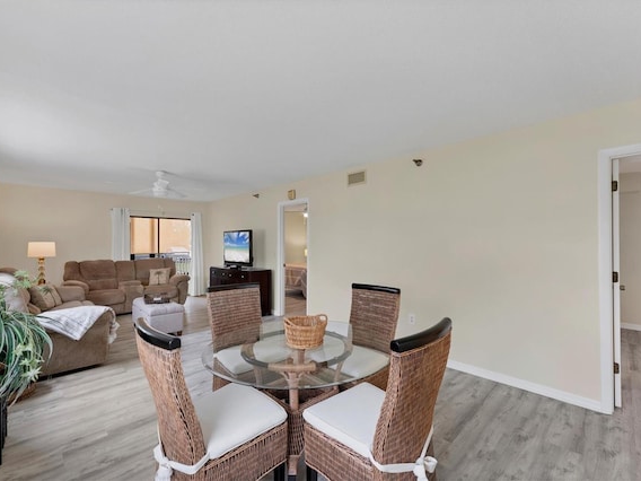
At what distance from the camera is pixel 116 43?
63.5 inches

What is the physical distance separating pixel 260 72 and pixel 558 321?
9.69 feet

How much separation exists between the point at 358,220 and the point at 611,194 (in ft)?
8.21

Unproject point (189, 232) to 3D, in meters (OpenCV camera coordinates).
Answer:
(-3.33, -0.22, 8.00)

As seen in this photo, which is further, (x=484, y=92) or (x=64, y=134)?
(x=64, y=134)

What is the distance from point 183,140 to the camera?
3.15m

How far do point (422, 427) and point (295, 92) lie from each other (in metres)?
2.07

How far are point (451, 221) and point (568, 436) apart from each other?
1920 millimetres

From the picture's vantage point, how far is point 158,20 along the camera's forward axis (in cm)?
145

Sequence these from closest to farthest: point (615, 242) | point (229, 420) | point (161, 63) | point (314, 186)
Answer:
point (229, 420), point (161, 63), point (615, 242), point (314, 186)

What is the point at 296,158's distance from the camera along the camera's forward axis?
3.78m

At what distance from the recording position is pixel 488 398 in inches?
99.9

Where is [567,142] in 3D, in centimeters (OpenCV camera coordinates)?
(202, -80, 248)

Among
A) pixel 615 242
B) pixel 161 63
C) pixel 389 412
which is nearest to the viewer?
pixel 389 412

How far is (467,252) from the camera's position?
3063 mm

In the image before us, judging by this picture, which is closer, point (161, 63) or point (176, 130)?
point (161, 63)

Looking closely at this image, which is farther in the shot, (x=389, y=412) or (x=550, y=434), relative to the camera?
(x=550, y=434)

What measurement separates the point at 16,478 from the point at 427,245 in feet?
11.5

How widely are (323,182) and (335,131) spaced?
1772 mm

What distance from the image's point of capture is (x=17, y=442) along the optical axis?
6.69 ft

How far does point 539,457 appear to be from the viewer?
181cm

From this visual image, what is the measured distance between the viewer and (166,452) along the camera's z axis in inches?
51.2

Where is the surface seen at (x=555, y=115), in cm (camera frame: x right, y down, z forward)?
(192, -101, 246)
